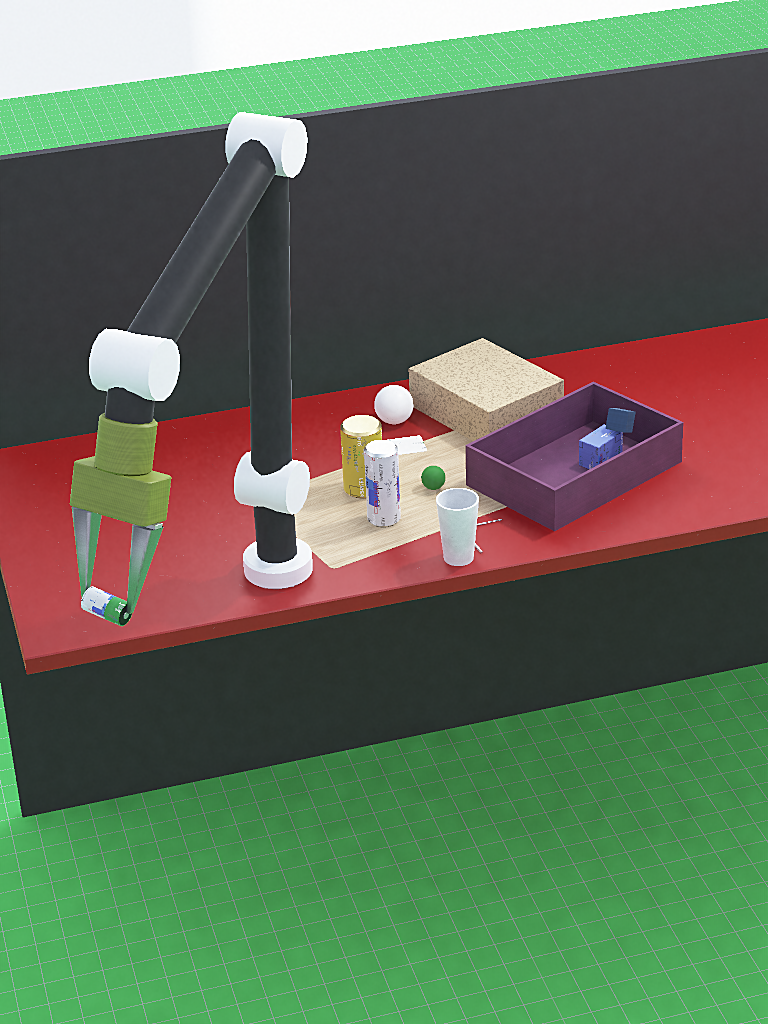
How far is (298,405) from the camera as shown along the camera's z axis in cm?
373.3

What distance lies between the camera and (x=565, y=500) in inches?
131.58

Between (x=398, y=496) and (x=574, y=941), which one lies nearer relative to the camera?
(x=398, y=496)

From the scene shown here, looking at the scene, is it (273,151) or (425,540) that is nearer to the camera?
(273,151)

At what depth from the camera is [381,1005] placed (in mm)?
3744

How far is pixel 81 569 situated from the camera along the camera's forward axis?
2.808 meters

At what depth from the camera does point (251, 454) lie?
317.1 centimetres

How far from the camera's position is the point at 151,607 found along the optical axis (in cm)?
321.5

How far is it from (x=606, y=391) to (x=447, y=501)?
45.6 centimetres

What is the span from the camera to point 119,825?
13.729ft

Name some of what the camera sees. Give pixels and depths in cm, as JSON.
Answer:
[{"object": "ball", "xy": [393, 404], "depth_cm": 362.0}, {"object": "can", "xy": [382, 483], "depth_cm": 333.5}]

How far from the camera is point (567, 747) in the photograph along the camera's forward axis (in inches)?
170.91

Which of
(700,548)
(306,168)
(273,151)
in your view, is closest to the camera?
(273,151)

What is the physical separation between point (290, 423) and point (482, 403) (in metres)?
0.513

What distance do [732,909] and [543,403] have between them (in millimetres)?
1030

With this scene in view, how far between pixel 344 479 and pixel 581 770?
1.097 meters

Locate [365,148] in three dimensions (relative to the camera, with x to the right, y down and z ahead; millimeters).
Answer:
(-32, -629, 3701)

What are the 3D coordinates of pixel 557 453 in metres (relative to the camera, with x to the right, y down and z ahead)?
(0.288, -0.097, 3.552)
